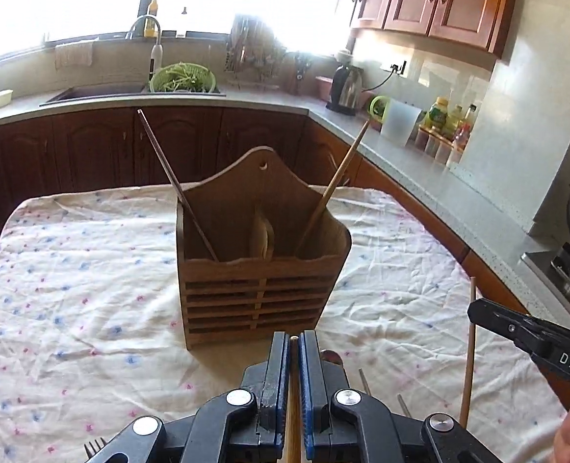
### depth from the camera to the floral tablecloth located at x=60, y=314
Around 267 mm

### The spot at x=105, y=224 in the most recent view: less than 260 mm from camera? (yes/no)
No

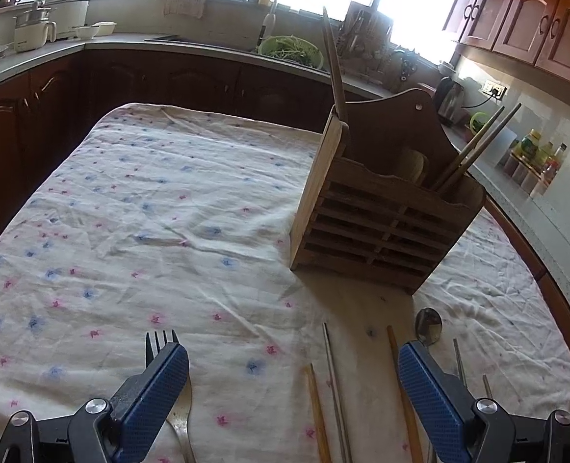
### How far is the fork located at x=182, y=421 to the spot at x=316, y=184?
Around 202 mm

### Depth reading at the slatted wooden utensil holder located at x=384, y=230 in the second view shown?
Around 250 mm

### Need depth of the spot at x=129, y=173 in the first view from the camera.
Around 1137 mm

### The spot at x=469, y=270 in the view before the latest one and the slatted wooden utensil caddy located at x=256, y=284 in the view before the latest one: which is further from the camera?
The spot at x=469, y=270 in the view before the latest one

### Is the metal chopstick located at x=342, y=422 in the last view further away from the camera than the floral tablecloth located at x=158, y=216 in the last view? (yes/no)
No

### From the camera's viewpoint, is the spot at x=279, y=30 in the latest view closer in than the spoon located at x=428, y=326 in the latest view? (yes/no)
No

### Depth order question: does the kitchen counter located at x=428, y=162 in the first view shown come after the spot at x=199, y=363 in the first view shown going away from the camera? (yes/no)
Yes

